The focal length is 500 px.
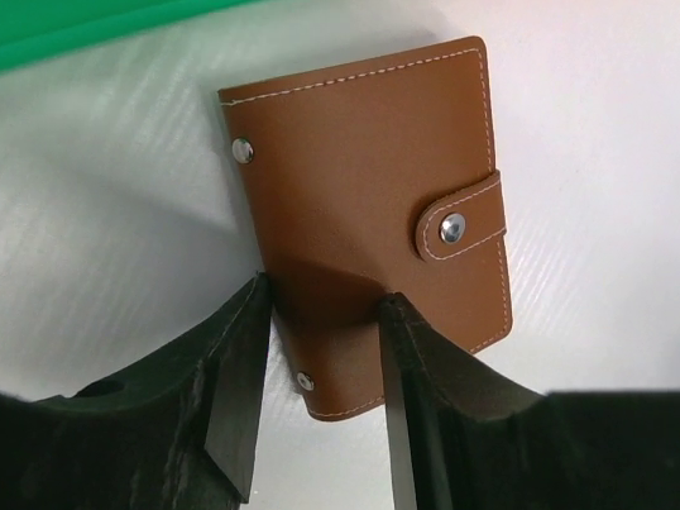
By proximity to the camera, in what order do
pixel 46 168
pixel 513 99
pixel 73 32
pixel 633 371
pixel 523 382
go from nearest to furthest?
pixel 73 32
pixel 46 168
pixel 513 99
pixel 523 382
pixel 633 371

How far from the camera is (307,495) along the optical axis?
183mm

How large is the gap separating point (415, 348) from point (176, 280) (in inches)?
3.00

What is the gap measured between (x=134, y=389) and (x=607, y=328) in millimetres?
223

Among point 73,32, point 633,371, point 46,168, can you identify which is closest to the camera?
point 73,32

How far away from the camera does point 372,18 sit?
143mm

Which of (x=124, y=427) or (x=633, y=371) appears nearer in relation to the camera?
(x=124, y=427)

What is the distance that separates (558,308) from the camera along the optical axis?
21.4 cm

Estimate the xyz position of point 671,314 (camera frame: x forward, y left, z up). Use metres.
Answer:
(0.254, -0.175, -0.031)

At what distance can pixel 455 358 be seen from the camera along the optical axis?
3.62 inches

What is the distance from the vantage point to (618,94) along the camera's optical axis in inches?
7.65

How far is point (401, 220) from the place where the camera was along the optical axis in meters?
0.144

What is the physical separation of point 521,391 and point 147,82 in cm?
11.1

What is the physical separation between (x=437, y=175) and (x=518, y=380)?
11.7cm

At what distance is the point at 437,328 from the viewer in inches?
6.38

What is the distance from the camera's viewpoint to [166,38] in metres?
0.123

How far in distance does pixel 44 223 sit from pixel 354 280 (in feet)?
0.268

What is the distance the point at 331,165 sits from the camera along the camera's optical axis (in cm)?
13.1

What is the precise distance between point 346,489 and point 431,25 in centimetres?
16.8

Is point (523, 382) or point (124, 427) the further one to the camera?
point (523, 382)

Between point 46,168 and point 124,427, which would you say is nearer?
point 124,427

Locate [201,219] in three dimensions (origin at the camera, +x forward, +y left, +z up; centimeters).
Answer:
(13.9, 3.9, 1.0)

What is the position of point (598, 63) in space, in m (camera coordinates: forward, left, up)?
(0.186, -0.100, 0.074)
